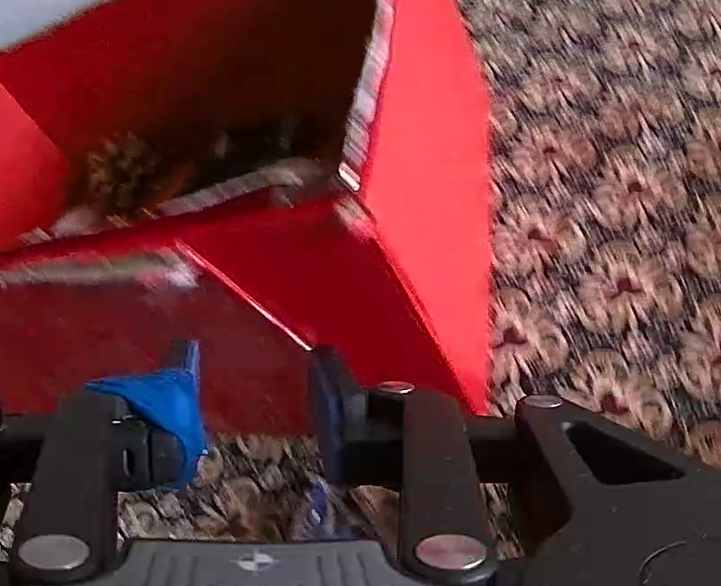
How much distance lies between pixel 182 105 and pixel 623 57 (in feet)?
0.838

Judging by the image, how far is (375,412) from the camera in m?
0.098

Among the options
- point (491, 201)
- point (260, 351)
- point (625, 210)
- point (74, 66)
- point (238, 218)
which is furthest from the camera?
point (74, 66)

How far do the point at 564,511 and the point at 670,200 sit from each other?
0.773ft

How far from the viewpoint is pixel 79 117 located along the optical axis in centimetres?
39.9

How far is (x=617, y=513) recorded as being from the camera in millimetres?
66

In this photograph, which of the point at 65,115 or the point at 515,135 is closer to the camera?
the point at 515,135

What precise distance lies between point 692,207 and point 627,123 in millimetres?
61

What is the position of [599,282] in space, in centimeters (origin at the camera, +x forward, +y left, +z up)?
(26.4, -9.7, 0.2)

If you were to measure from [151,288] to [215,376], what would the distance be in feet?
0.184

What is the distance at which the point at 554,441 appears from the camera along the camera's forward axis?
8.0cm

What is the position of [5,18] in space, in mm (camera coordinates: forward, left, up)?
(807, 500, 383)

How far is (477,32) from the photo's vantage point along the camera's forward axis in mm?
389

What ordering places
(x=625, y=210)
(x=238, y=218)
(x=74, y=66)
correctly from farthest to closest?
(x=74, y=66)
(x=625, y=210)
(x=238, y=218)

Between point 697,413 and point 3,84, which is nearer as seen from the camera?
point 697,413

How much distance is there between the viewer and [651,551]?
0.060 meters

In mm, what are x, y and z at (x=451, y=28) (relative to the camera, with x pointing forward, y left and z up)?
(280, -42, 114)

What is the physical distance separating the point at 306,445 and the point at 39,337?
115 mm

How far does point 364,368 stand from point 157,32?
0.234m

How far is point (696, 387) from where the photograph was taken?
0.222 m

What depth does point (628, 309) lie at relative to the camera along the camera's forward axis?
0.824ft

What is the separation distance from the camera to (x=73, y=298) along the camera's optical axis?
206 mm

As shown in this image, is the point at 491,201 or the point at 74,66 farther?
the point at 74,66
